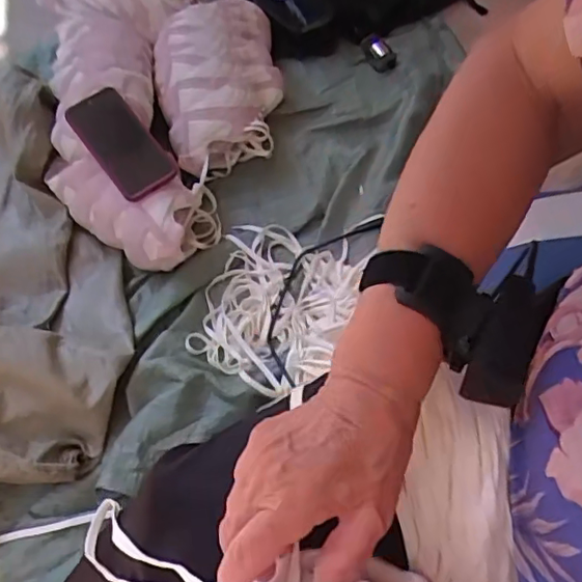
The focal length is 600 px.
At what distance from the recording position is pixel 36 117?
94.3cm

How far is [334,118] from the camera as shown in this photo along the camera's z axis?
3.383 ft

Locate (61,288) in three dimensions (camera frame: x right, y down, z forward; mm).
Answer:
(-331, -3, 864)

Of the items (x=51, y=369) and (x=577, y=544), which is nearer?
(x=577, y=544)

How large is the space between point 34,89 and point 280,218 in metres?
0.425

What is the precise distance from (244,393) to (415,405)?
463 millimetres

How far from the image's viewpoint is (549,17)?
0.299 metres

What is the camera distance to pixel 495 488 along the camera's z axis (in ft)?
1.113

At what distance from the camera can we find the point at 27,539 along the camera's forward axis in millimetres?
706

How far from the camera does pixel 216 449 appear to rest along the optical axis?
422 mm

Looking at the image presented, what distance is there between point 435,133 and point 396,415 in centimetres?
15.4

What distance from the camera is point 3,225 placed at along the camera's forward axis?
2.927ft

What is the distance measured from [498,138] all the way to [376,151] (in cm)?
66.7

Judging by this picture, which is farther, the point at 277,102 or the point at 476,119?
the point at 277,102

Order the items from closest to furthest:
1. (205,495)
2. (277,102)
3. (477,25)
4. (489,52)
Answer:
(489,52)
(205,495)
(277,102)
(477,25)

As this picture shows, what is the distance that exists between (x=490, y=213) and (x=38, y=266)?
0.702m

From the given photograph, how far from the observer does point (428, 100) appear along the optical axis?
1011mm

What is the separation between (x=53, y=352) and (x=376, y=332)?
541 mm

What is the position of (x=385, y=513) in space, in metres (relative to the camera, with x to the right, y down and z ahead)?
(0.046, 0.108, 0.294)

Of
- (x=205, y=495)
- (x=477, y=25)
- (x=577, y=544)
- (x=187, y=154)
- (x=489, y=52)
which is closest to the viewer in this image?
(x=577, y=544)

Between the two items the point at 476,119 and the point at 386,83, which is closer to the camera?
the point at 476,119

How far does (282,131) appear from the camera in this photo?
102.5 centimetres

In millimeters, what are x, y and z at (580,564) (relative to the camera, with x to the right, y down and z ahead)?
(139, 132, 294)
